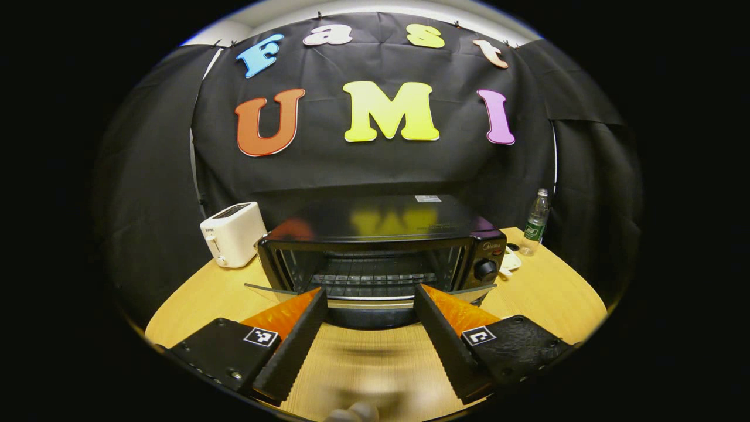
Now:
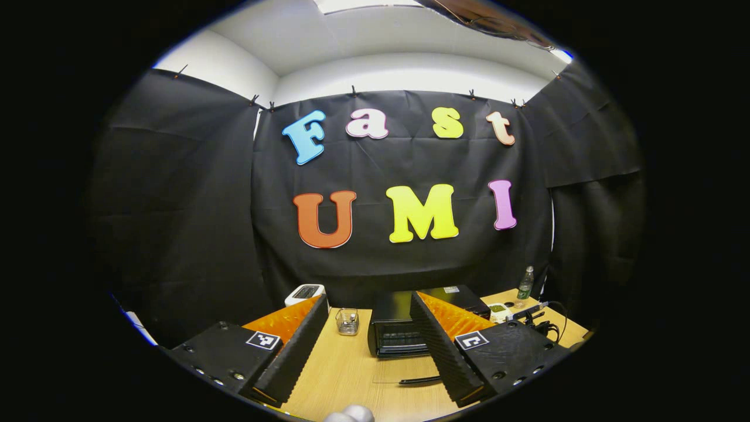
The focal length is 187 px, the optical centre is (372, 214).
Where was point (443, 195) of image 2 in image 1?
[418, 93]
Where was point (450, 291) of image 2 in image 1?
[425, 199]
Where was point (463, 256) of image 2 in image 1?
[447, 168]
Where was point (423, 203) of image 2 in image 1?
[391, 98]
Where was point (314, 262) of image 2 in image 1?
[253, 176]
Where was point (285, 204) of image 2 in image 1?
[226, 117]
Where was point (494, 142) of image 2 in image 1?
[483, 60]
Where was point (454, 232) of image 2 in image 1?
[434, 135]
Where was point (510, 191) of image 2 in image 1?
[505, 106]
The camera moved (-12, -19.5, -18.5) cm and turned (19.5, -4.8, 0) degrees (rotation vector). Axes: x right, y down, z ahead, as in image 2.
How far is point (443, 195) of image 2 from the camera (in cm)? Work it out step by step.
In image 1: (418, 93)
Lens distortion: too large to triangulate
Depth by eye ≈ 82.9 cm
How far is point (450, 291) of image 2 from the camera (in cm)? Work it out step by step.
In image 1: (425, 199)
Lens distortion: too large to triangulate
Depth by eye ≈ 52.1 cm
